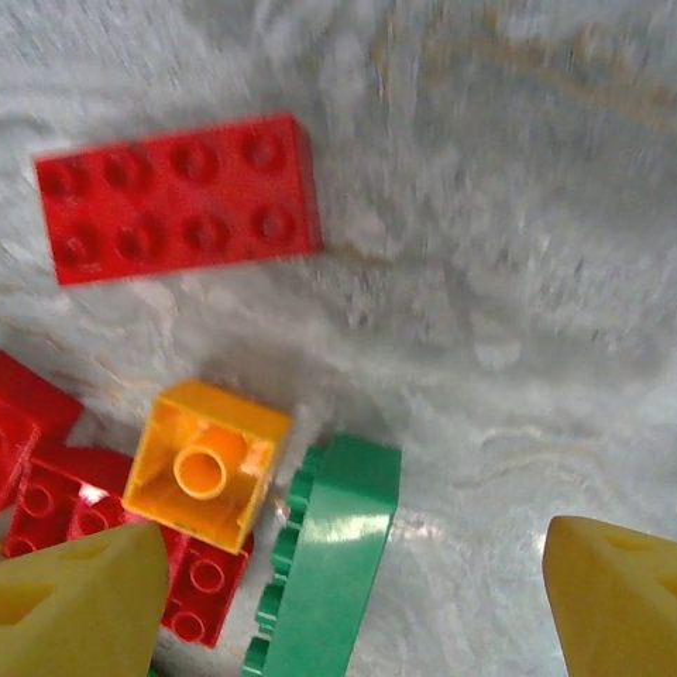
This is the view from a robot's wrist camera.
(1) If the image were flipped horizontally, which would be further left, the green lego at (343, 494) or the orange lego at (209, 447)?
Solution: the green lego
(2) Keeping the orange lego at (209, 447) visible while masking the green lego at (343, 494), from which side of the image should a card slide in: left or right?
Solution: right
